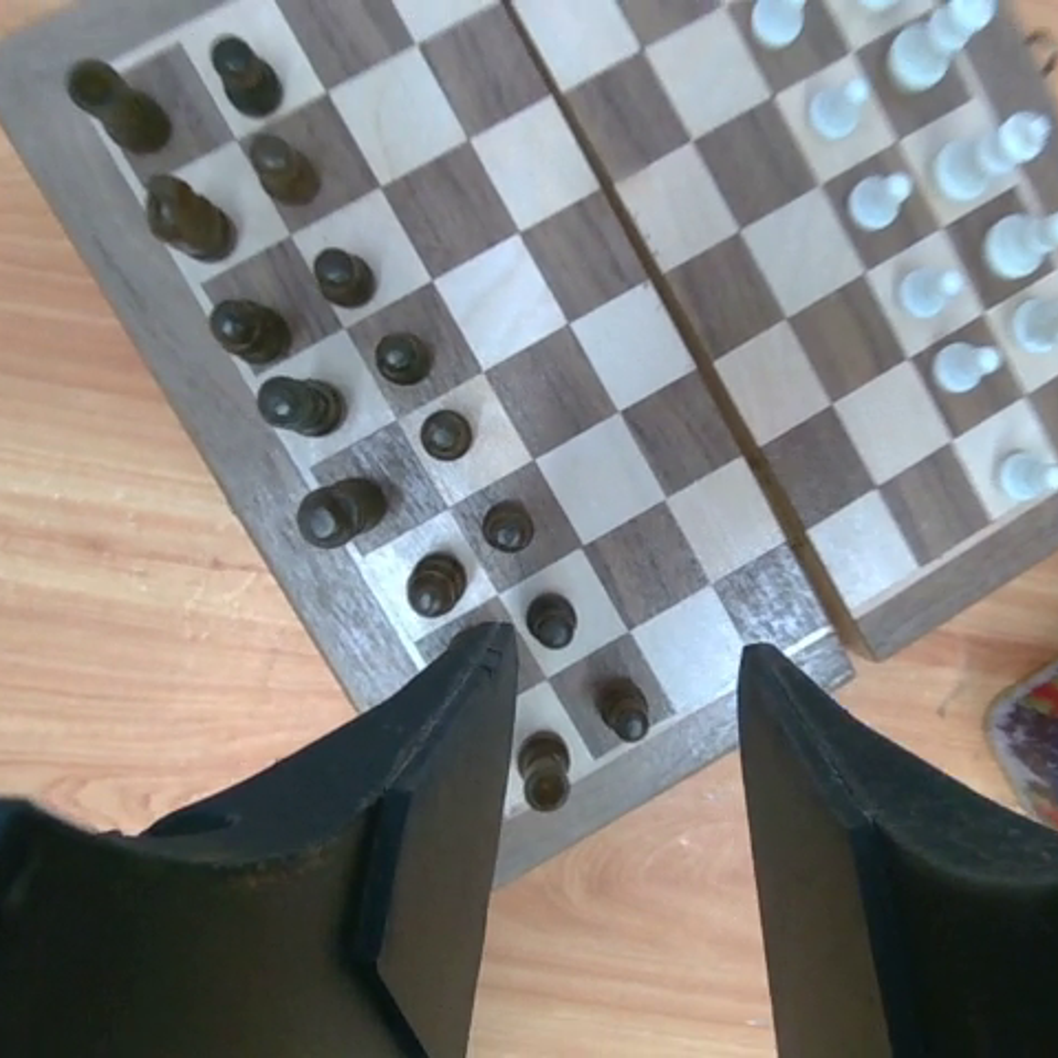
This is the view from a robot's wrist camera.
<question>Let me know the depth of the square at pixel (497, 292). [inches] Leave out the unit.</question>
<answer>11.3</answer>
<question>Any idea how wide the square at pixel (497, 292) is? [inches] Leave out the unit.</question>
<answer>1.2</answer>
